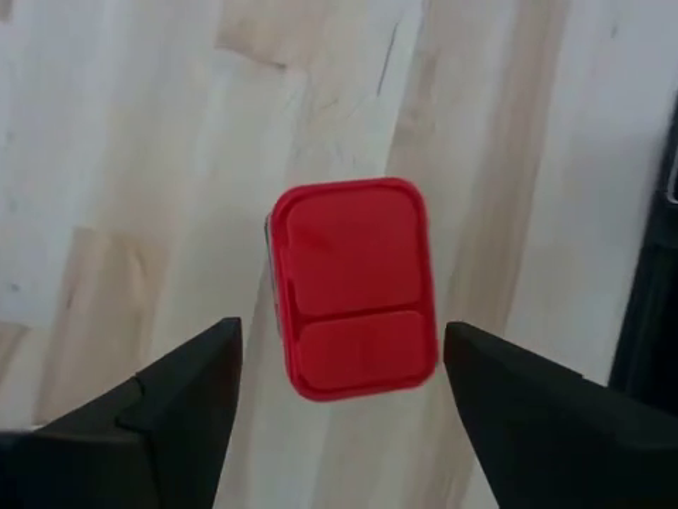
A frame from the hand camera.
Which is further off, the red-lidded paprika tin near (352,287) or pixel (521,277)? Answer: pixel (521,277)
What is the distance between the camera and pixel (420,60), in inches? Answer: 8.7 inches
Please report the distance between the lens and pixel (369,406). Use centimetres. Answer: 22.5 centimetres
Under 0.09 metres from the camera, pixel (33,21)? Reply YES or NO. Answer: NO
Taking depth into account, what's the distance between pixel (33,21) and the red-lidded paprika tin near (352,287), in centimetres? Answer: 18.3 centimetres
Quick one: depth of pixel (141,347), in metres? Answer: 0.203 metres
